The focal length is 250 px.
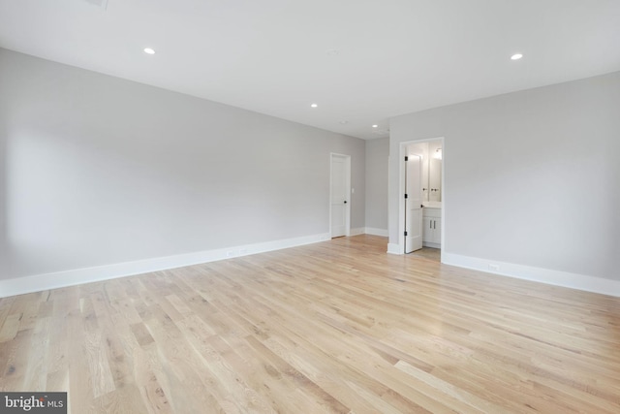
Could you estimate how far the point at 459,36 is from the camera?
2482 millimetres

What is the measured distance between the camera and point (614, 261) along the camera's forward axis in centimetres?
315

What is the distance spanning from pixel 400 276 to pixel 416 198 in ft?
7.48

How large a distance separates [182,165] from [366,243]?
431 centimetres

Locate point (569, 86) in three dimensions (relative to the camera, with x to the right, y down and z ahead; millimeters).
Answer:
(3495, -1620, 3414)

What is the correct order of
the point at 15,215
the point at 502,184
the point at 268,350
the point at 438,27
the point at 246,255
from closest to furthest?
the point at 268,350 < the point at 438,27 < the point at 15,215 < the point at 502,184 < the point at 246,255

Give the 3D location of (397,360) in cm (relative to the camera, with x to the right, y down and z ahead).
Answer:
(65, 114, 189)

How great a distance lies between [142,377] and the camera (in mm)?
1686

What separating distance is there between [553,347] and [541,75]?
323 centimetres

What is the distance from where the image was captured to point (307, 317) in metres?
2.53

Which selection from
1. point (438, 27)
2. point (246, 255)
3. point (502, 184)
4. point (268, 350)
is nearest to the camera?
point (268, 350)

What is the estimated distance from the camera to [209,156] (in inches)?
174

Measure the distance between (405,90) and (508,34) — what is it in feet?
4.82

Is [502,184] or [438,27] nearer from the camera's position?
[438,27]

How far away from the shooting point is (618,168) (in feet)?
10.3

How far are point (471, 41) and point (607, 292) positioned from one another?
351 cm

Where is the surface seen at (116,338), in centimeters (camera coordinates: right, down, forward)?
(-163, 111, 213)

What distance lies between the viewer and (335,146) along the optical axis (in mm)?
6645

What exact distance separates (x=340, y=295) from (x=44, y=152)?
158 inches

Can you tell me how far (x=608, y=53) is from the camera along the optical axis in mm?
2750

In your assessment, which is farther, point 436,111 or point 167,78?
point 436,111

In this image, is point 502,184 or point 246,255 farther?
point 246,255

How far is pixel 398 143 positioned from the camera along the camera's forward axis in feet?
16.7
